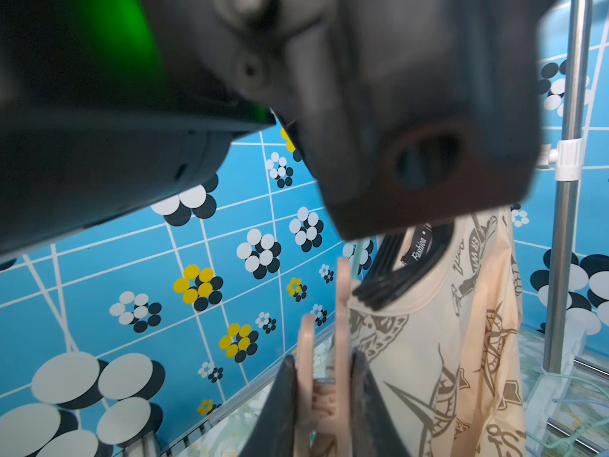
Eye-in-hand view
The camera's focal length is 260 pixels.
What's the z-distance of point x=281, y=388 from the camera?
0.075 meters.
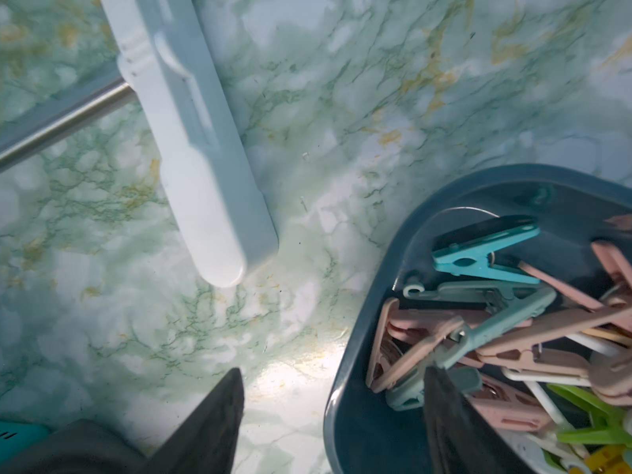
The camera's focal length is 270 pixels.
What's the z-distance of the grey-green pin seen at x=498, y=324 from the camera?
0.132 meters.
